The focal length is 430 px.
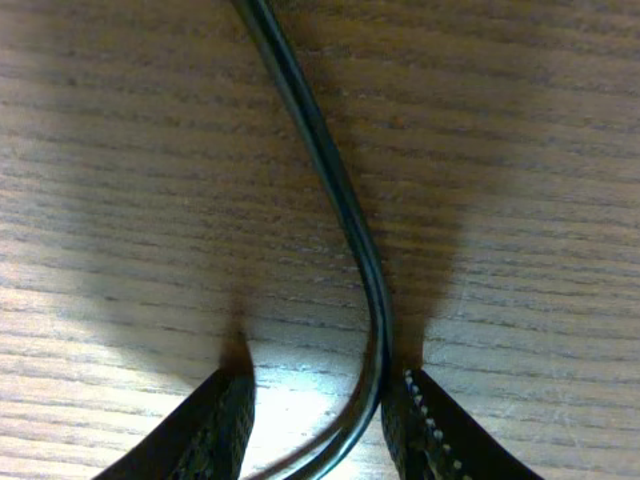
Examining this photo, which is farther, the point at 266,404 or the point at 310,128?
the point at 266,404

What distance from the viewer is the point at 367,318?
88 millimetres

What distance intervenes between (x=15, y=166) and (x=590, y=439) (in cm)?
13.6

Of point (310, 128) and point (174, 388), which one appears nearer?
point (310, 128)

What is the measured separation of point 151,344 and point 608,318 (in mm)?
95

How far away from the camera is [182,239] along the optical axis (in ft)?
0.265

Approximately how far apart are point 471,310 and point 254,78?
6.0cm

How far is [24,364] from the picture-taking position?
9.3 centimetres

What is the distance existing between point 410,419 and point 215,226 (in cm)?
4.7

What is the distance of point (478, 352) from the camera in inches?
3.62

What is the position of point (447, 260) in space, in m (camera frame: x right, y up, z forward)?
(0.024, -0.004, 0.083)

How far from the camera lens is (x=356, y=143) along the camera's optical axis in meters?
0.073

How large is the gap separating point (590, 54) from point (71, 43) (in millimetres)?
81

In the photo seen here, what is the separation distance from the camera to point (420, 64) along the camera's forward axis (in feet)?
0.224

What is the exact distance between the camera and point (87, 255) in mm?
82

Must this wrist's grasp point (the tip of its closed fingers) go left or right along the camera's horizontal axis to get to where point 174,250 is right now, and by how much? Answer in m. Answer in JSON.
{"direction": "left", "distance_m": 0.027}

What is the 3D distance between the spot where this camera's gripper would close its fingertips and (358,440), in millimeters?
16

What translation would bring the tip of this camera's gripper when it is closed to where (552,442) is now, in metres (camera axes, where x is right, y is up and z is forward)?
(0.057, -0.015, 0.008)

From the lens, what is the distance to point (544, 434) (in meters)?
0.102

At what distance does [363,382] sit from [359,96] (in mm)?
60

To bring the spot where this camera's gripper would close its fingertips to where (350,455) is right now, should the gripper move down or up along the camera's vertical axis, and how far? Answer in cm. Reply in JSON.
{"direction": "down", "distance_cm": 1.8}

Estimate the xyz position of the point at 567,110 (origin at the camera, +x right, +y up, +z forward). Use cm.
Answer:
(4.1, 2.2, 7.1)

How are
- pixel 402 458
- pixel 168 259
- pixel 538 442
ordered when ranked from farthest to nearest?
pixel 538 442, pixel 168 259, pixel 402 458

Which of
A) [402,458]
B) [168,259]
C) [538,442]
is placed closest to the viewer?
[402,458]

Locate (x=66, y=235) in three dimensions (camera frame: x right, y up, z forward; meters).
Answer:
(-0.047, 0.001, 0.080)

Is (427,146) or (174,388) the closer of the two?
(427,146)

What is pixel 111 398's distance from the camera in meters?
0.097
